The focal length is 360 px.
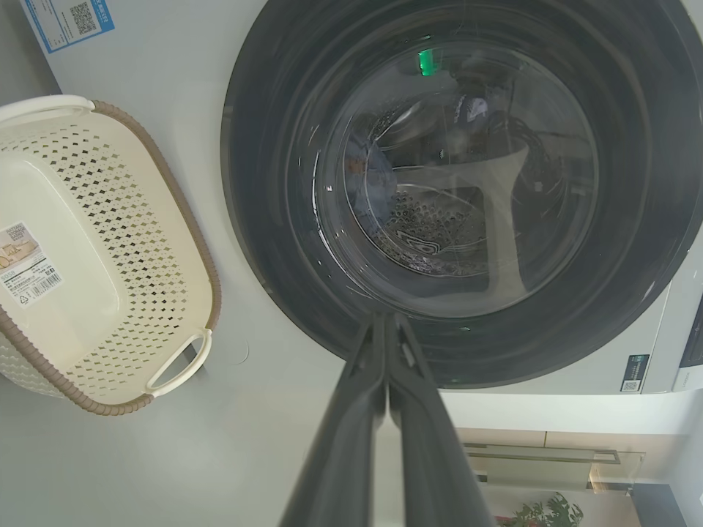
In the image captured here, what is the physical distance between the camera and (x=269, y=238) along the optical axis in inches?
15.21

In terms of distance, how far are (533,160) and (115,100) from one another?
43.3cm

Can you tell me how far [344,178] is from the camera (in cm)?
38.0

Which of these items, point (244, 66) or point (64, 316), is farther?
point (64, 316)

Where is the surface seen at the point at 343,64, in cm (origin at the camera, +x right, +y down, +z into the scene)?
(-0.7, -17.3, 30.6)

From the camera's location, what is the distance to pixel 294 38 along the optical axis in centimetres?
28.5

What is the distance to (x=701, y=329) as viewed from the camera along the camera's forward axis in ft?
1.126

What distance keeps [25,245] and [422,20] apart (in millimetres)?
448

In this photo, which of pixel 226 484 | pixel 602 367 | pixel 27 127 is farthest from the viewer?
pixel 226 484

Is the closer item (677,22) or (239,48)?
(677,22)

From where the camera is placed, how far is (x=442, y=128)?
1.126ft

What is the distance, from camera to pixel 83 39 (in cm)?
35.2

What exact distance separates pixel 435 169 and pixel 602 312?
0.221 m

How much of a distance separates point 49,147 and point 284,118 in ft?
0.837

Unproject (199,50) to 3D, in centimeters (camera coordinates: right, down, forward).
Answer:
(-14.1, -19.8, 33.2)

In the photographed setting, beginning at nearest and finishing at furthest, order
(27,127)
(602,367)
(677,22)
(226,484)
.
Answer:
(677,22)
(27,127)
(602,367)
(226,484)

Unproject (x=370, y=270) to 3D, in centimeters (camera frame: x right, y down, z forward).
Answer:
(2.4, 0.9, 42.7)

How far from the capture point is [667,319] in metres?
0.346

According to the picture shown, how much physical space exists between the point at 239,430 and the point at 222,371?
19.0 cm

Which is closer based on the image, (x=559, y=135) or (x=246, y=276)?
(x=559, y=135)

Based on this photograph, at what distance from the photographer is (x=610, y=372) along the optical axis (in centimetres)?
39.3

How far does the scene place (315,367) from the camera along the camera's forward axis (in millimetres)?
527

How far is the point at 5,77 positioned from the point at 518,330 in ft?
1.985
